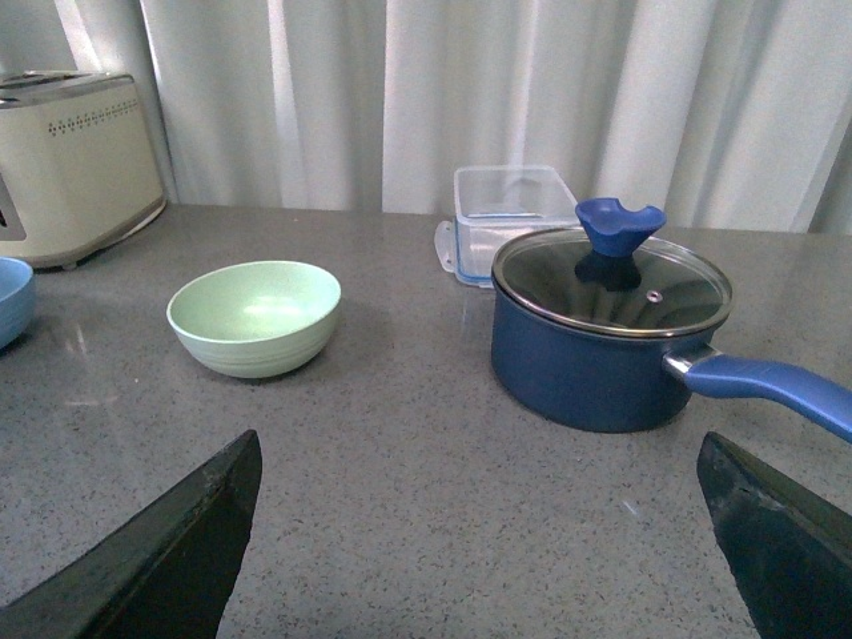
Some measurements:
Query: How much is the width of the green bowl at 256,320?
A: 5 inches
B: 7 inches
C: 11 inches
D: 16 inches
Result: A: 5 inches
